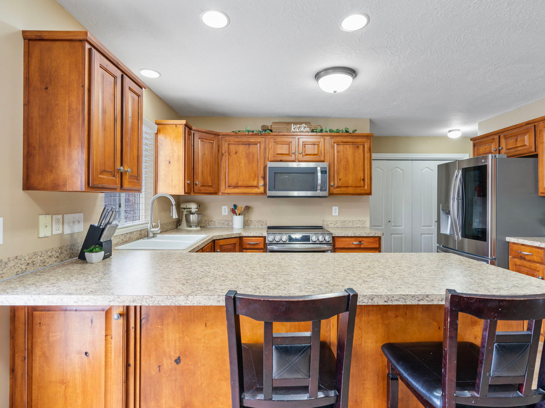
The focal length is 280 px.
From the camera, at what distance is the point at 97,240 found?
1589mm

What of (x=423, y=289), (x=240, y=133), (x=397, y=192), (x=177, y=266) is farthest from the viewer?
(x=397, y=192)

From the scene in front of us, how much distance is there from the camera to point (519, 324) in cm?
123

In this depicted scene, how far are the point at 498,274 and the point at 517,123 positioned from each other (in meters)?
3.08

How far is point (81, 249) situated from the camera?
1609 millimetres

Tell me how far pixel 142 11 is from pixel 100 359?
72.6 inches

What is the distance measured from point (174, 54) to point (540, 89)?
3487 mm

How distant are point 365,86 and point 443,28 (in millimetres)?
938

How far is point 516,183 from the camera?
278cm

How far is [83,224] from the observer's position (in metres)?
1.71

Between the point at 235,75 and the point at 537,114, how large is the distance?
337cm

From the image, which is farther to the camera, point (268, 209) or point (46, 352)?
point (268, 209)

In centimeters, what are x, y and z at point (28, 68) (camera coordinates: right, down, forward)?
(-114, -64, 129)

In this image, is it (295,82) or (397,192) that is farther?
(397,192)

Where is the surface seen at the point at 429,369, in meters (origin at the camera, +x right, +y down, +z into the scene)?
(0.53, 0.56, 0.93)

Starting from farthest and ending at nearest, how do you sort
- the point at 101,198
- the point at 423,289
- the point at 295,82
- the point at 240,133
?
the point at 240,133 → the point at 295,82 → the point at 101,198 → the point at 423,289

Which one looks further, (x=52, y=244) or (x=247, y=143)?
(x=247, y=143)

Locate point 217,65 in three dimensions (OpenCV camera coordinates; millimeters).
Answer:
(-459, -1155, 2288)

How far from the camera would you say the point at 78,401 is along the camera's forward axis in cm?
111

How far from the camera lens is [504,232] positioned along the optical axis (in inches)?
109

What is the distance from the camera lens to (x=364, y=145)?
3483 mm

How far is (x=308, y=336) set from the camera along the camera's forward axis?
0.89 meters

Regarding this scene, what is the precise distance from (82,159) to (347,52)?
1.91m
